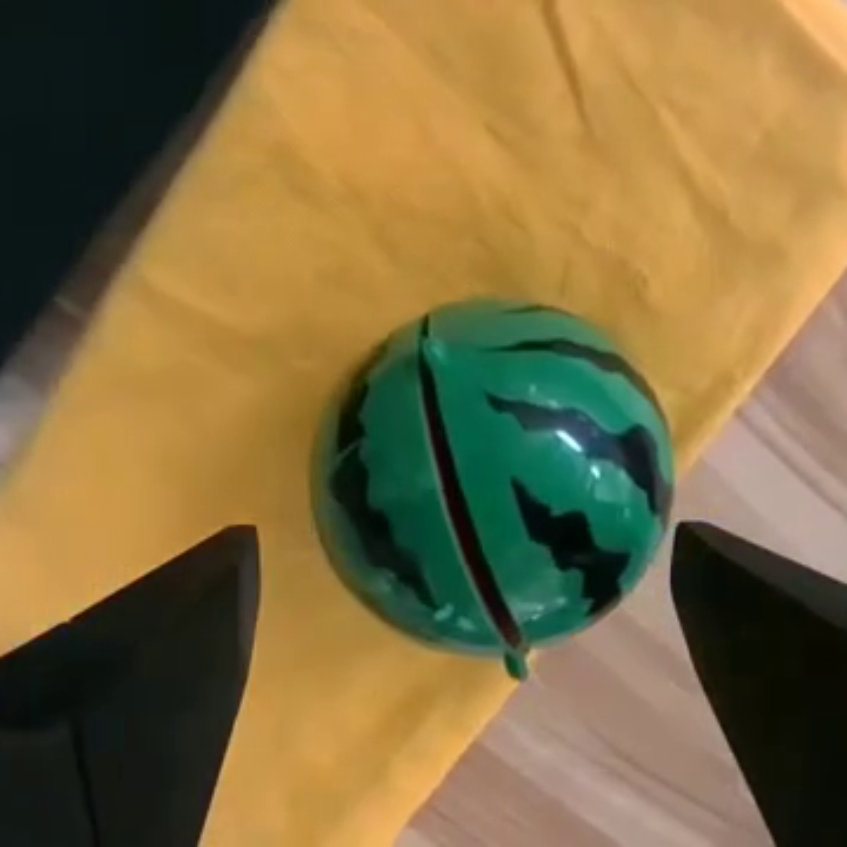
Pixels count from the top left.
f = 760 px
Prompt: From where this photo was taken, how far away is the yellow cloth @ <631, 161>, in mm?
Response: It's about 147 mm away.

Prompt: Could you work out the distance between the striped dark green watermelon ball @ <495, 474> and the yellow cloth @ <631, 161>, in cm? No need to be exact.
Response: Best guess: 8 cm.

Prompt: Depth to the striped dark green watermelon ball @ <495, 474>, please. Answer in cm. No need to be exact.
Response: Maybe 11 cm.

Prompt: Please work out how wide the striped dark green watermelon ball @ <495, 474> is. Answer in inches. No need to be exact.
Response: 2 in or so.

